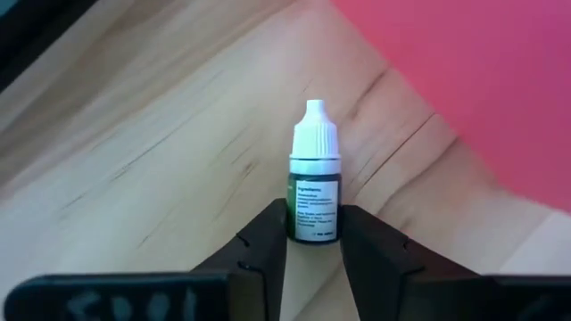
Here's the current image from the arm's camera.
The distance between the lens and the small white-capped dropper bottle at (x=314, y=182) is 9 cm.
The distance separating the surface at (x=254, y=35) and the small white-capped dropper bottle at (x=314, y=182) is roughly 6 cm.
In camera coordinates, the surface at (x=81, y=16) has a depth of 10 cm.
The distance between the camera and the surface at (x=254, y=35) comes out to 10 cm.
